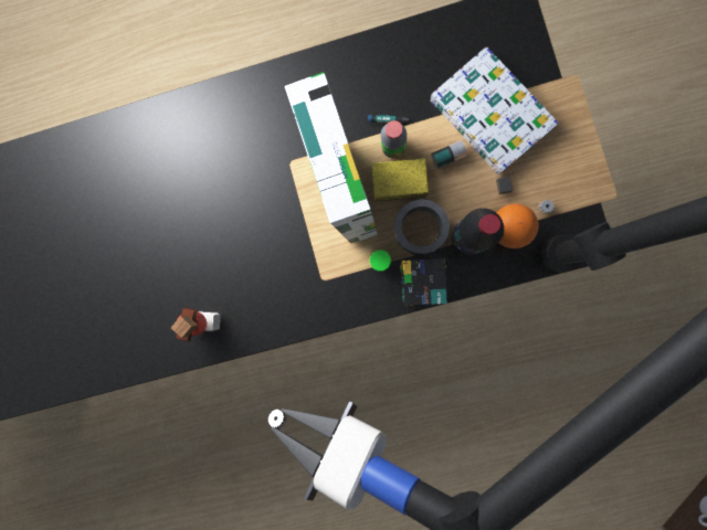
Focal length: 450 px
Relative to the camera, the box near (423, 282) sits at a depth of 69.4cm.
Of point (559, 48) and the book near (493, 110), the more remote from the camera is point (559, 48).
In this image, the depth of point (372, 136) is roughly 90.7cm.
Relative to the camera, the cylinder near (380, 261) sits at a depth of 86.6cm.
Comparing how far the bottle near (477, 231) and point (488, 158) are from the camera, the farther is point (488, 158).
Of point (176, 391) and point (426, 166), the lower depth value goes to point (426, 166).
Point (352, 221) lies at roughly 64.8cm from the camera.
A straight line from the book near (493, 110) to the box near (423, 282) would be 39.3cm long.
